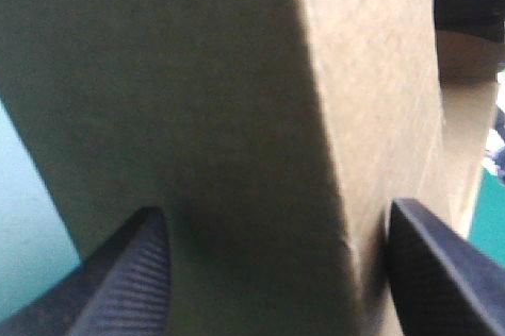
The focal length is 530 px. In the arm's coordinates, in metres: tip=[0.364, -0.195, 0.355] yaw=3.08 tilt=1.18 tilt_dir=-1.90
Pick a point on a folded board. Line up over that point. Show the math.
Folded board: at (201, 33)
Where the gripper would land: (278, 240)
Gap right in the image ≈ -0.038 m
Gap up in the image ≈ 0.015 m
Image right, in the arm's axes = (cos(yaw), sin(yaw)) = (cos(3.08), sin(3.08)) = (-0.998, 0.062)
Image up, in the arm's axes = (-sin(yaw), cos(yaw)) = (-0.062, -0.998)
Move = gap right × image right + gap up × image up = -0.038 × (-0.998, 0.062) + 0.015 × (-0.062, -0.998) = (0.037, -0.017) m
New position = tip + move = (0.364, -0.195) + (0.037, -0.017) = (0.401, -0.212) m
Length of the move = √(0.037² + (-0.017)²) = 0.041 m
Lined up to begin with (within 0.02 m)? 0.041 ≥ 0.02, so no
